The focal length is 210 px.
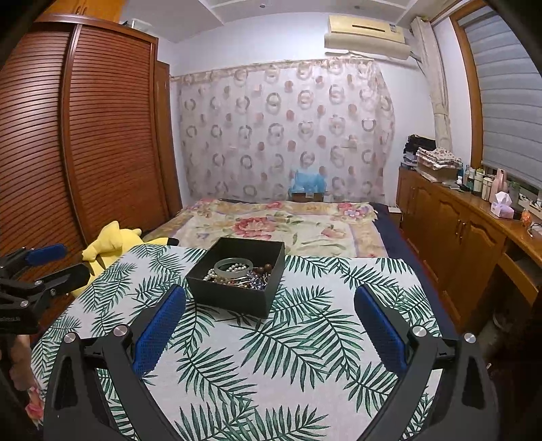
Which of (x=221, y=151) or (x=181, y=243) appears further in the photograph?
(x=221, y=151)

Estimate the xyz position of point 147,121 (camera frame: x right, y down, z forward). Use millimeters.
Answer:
(-816, -720, 1087)

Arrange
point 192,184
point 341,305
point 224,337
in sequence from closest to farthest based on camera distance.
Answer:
1. point 224,337
2. point 341,305
3. point 192,184

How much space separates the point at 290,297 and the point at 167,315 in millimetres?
259

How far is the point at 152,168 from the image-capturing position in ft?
4.006

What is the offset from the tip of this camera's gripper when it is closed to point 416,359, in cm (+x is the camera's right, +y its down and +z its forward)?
(4.8, 0.7, -8.2)

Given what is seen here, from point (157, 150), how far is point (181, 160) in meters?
1.062

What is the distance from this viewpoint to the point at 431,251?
1254 mm

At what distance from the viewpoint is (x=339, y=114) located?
1.752 m

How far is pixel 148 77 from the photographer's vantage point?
96.1 cm

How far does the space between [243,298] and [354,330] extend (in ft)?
0.534

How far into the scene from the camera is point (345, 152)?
1.903m

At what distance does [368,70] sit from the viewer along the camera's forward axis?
1469 millimetres

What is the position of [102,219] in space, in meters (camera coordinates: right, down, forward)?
(-0.877, -0.047, 0.835)

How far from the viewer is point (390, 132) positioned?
1693 mm

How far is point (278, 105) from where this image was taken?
72.04 inches

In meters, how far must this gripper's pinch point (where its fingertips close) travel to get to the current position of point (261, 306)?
0.166

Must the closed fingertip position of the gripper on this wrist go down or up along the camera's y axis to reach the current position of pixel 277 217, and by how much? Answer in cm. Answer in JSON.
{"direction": "up", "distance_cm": 10.7}

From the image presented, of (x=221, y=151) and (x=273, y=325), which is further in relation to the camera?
(x=221, y=151)

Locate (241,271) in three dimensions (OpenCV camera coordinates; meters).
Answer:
(-0.048, 0.071, 0.343)

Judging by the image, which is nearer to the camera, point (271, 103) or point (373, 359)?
point (373, 359)

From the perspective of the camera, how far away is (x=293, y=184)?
7.000 feet

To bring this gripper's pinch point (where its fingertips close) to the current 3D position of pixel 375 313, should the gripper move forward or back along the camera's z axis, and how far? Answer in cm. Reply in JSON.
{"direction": "back", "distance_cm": 4.8}

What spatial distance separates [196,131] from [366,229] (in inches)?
78.42

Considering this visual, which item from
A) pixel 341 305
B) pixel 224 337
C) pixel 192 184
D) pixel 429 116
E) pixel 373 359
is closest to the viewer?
pixel 373 359

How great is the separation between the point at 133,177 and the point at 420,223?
2172 mm

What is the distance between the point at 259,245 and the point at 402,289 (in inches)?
10.81
